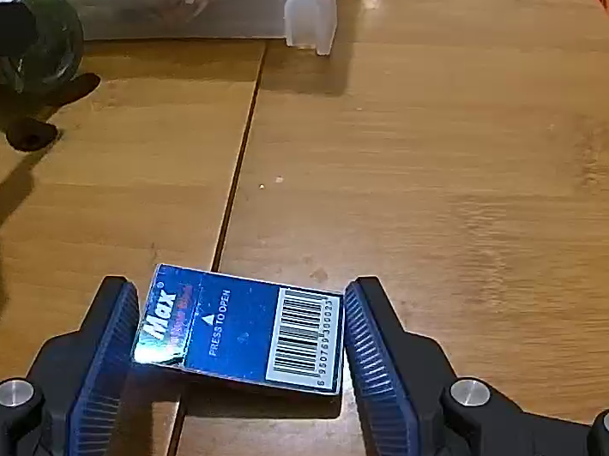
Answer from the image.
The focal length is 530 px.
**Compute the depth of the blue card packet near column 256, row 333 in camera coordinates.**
~0.115 m.

